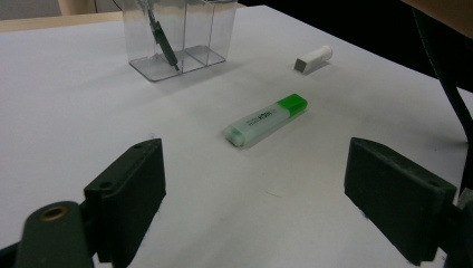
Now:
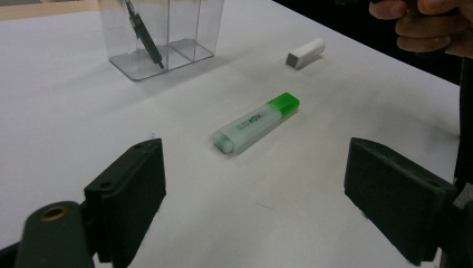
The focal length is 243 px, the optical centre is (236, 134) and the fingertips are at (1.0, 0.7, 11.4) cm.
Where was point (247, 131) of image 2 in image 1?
[257, 126]
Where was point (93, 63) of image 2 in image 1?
[114, 65]
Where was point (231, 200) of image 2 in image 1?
[241, 188]
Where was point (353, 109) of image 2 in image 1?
[359, 111]
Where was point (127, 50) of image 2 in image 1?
[147, 55]
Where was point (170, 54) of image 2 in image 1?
[185, 58]
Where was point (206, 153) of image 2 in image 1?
[218, 146]
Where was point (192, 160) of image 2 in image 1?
[204, 151]
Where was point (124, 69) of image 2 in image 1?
[143, 71]
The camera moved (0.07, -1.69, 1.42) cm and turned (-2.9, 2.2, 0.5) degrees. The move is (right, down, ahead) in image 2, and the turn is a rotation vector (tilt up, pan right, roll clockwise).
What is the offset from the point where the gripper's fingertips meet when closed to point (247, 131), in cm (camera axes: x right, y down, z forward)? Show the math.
In image 1: (257, 126)
Lens distortion: small
Corrected for the turn = (257, 126) rotated by (2.9, -2.2, -0.5) degrees = (248, 114)
Disparity in y = 114 - 131 = -17 px
Pixels from centre = 114 - 134 = -20 px
Depth = (focal length * move down - pixels from centre * move ahead) / disparity = (243 * (-1.69) - (-20) * 1.42) / (-17) = (-410.67 - (-28.4)) / (-17) = -382.27 / (-17) = 22.5 cm
Right of the camera = (x - centre x) * depth / focal length = (247 - 236) * 22.5 / 243 = 1.0 cm
Down from the camera = (y - centre y) * depth / focal length = (131 - 134) * 22.5 / 243 = -0.3 cm
From the fingertips = (right, down, depth) - fingertips = (1.0, -0.3, 22.5) - (1.0, 0.7, 11.4) = (0.0, -1.0, 11.1) cm
Would closing now pinch that exact spot? no
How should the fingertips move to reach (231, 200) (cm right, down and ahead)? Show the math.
In image 1: (241, 188)
Lens distortion: small
Corrected for the turn = (241, 188) rotated by (2.9, -2.2, -0.5) degrees = (232, 175)
Disparity in y = 175 - 200 = -25 px
Pixels from centre = 175 - 134 = 41 px
Depth = (focal length * move down - pixels from centre * move ahead) / disparity = (243 * (-1.69) - 41 * 1.42) / (-25) = (-410.67 - 58.22) / (-25) = -468.89 / (-25) = 18.8 cm
Right of the camera = (x - centre x) * depth / focal length = (231 - 236) * 18.8 / 243 = -0.4 cm
Down from the camera = (y - centre y) * depth / focal length = (200 - 134) * 18.8 / 243 = 5.1 cm
From the fingertips = (right, down, depth) - fingertips = (-0.4, 5.1, 18.8) - (1.0, 0.7, 11.4) = (-1.4, 4.4, 7.4) cm
Would closing now pinch that exact spot? no
